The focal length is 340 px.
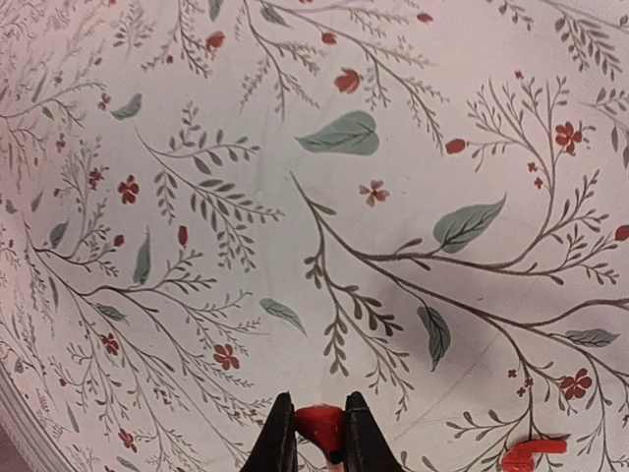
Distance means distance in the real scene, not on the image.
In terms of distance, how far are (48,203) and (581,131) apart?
1.052 feet

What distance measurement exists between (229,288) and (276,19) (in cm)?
13.2

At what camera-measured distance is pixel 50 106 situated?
0.642 feet

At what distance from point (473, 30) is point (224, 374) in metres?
0.196

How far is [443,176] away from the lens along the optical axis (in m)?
0.122

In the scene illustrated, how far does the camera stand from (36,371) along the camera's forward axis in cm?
20.9

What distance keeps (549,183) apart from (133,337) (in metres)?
0.221

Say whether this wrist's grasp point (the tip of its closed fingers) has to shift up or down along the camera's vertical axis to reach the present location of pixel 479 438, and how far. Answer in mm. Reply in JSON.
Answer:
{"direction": "down", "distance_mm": 38}

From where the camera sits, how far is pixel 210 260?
0.151 metres

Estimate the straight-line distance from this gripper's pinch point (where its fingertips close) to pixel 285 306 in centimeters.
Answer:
5.4

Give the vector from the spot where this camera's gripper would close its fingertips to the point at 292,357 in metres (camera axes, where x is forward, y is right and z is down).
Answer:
(0.047, -0.011, 0.002)

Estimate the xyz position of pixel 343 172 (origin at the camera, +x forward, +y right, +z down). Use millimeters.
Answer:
(133, 11, -25)

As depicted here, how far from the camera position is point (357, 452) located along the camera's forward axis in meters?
0.061

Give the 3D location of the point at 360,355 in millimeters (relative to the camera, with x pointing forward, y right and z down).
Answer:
(132, 19, 50)

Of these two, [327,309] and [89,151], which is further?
[89,151]

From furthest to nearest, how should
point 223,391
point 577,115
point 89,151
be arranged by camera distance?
point 89,151, point 223,391, point 577,115

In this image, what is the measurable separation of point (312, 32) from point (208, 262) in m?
0.117

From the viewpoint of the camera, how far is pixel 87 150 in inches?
7.02

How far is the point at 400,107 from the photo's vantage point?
0.414 feet

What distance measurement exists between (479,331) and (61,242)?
0.254m

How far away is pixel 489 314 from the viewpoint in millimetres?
117

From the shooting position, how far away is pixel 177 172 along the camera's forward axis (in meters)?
0.156

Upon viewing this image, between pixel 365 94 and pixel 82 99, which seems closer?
pixel 365 94

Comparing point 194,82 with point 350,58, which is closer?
point 350,58

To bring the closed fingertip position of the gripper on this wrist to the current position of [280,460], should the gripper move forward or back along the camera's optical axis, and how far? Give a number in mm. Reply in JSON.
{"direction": "back", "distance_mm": 34}

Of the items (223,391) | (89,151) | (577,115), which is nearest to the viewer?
(577,115)

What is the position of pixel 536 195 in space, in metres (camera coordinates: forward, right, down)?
(0.112, 0.087, -0.015)
